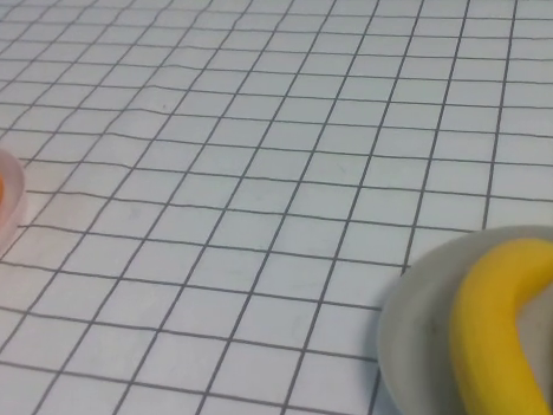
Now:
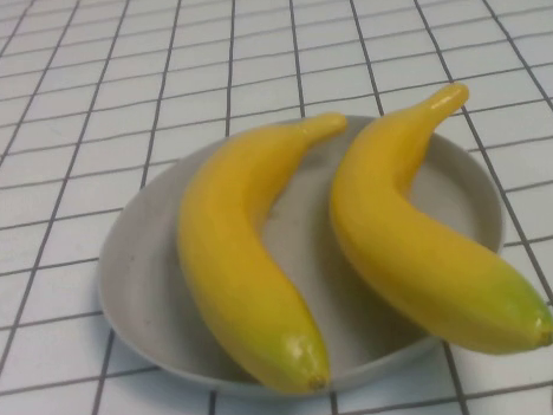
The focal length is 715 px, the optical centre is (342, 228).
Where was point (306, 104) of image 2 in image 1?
out of view
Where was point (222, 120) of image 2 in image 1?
[483, 196]
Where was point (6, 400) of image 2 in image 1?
[295, 414]
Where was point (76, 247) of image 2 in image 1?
[353, 291]
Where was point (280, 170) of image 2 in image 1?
[539, 286]
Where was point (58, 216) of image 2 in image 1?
[340, 257]
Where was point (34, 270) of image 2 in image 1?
[320, 303]
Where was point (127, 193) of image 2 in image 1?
[396, 249]
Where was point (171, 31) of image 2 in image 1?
[446, 84]
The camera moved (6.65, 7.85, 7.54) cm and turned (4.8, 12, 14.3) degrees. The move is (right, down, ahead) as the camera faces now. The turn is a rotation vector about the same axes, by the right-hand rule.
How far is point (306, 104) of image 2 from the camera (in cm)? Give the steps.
Match in image 1: out of view, so can't triangulate
Depth: about 45.9 cm
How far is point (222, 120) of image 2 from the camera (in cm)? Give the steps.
Match in image 1: (483, 196)
Lens distortion: small
Corrected for the turn = (483, 196) rotated by (-4.8, -12, -14.3) degrees = (328, 241)
Shift in y = 241 - 120 = 121 px
Pixels from centre = 241 - 228 = 13 px
Depth = (focal length * move down - pixels from centre * move ahead) / shift = (715 * 7.85 - 13 * 7.54) / 121 = (5612.75 - 98.02) / 121 = 5514.73 / 121 = 45.6 cm
